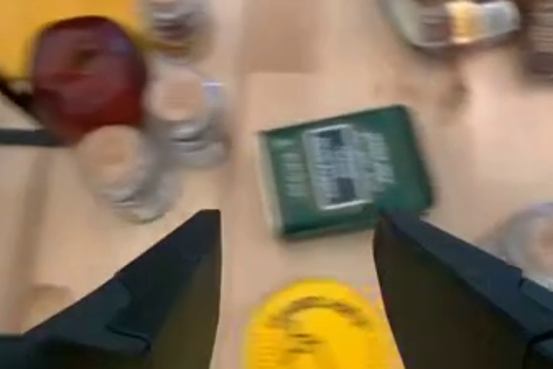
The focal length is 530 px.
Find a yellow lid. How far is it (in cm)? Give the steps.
Pixel: (318, 354)
Edges: (246, 357), (390, 357)
Apparent size = 390 - 246 = 144 px
Actual size ~ 4.6 cm
Distance = focal length * actual size / apparent size = 530 * 4.6 / 144 = 16.9 cm
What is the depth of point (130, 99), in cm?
27.3
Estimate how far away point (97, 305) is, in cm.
6.6
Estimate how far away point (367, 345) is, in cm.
16.7
